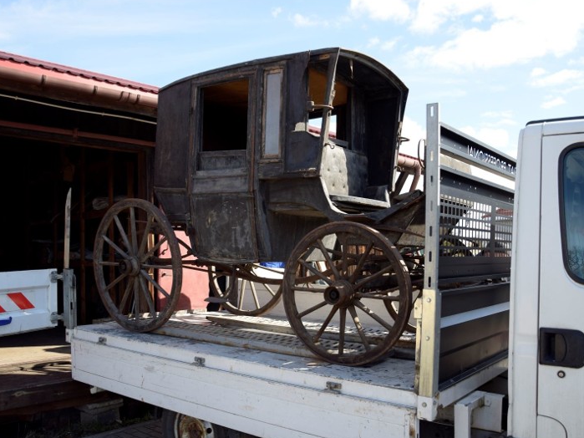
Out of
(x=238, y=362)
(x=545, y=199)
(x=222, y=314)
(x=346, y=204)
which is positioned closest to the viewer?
(x=545, y=199)

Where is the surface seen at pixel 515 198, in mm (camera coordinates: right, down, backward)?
(1035, -94, -2782)

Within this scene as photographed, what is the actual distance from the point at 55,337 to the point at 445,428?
19.9ft

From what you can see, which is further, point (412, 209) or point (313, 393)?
point (412, 209)

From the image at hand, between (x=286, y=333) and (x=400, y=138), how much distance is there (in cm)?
180

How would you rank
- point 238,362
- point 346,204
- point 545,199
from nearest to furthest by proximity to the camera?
point 545,199, point 238,362, point 346,204

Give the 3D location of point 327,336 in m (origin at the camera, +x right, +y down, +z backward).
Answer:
(0.26, 0.85, -4.31)

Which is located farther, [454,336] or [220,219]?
[220,219]

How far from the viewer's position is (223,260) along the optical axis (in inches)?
181

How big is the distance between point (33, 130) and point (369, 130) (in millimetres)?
3659

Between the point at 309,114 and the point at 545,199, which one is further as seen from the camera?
the point at 309,114

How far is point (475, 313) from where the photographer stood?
3.42 m

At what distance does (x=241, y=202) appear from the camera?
443 centimetres

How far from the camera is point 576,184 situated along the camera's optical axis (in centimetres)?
271

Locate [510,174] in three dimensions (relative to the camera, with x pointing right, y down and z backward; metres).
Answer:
(1.47, -0.30, -4.05)

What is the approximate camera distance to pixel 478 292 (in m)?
3.47

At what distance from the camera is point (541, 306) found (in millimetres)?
2661

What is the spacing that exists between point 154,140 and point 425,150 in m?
5.10

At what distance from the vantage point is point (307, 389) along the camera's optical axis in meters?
3.17

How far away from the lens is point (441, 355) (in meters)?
2.95

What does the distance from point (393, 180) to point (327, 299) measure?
1461mm

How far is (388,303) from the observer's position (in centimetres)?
438

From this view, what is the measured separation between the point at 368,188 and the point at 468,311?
5.48 feet
